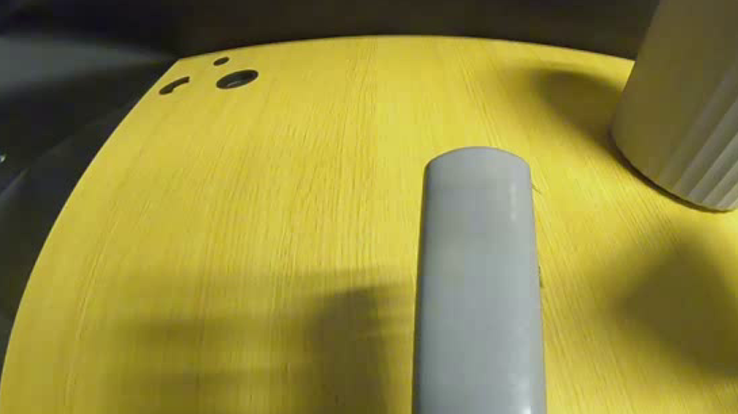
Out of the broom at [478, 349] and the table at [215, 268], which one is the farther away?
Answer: table
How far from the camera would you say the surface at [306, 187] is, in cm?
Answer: 35.2
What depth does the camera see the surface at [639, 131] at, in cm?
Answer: 35.3
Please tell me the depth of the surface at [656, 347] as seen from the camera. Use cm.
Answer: 22.3
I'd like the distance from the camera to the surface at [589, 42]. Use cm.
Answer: 61.1
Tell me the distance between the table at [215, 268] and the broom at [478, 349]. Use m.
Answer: 0.235
